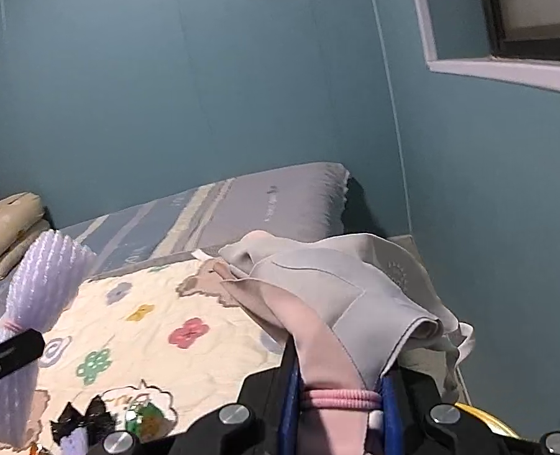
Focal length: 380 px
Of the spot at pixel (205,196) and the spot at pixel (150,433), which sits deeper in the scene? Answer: The spot at pixel (205,196).
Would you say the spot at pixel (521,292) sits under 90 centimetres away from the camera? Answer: Yes.
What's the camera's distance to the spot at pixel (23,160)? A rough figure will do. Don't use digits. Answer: Two hundred one centimetres.
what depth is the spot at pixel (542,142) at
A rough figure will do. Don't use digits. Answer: Thirty-five centimetres.
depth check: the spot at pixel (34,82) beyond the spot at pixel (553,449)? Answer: Yes.
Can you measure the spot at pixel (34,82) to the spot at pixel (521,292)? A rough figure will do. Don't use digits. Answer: Two hundred forty-five centimetres.
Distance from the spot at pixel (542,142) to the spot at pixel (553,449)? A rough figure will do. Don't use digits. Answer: Forty centimetres.
